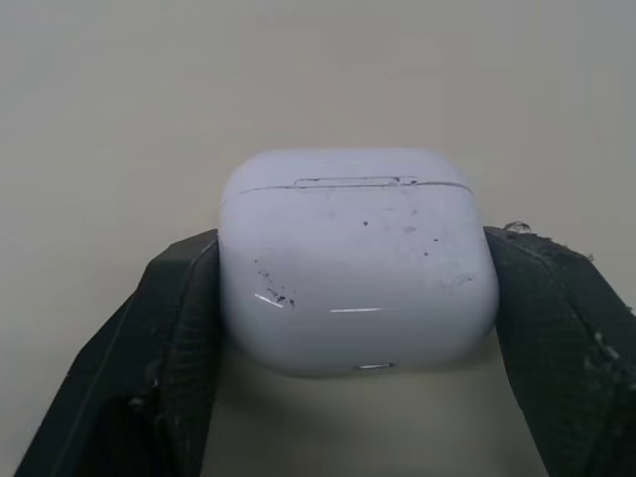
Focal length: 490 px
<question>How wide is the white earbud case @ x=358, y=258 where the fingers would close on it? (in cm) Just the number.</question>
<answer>5</answer>
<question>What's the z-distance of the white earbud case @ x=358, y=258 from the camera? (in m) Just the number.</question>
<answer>0.08</answer>
